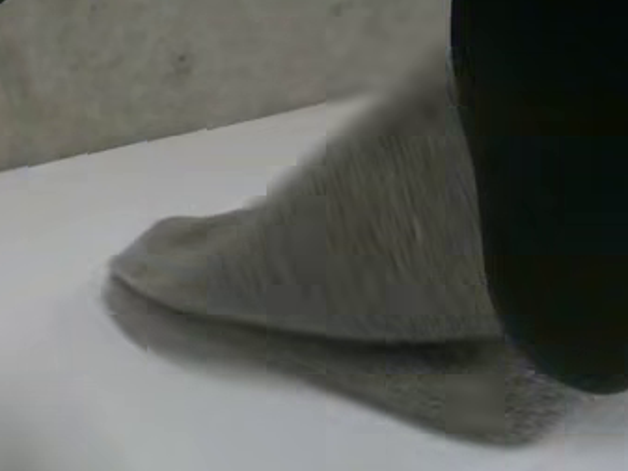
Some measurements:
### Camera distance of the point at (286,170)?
Maybe 0.698 meters.

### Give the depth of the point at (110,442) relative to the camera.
Somewhere near 0.361 meters.

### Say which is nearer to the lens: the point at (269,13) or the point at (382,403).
The point at (382,403) sits closer.

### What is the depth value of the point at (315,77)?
It's 0.849 meters away.

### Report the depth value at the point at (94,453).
The point at (94,453) sits about 0.353 meters away.

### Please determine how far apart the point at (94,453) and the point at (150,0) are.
They're about 0.486 meters apart.

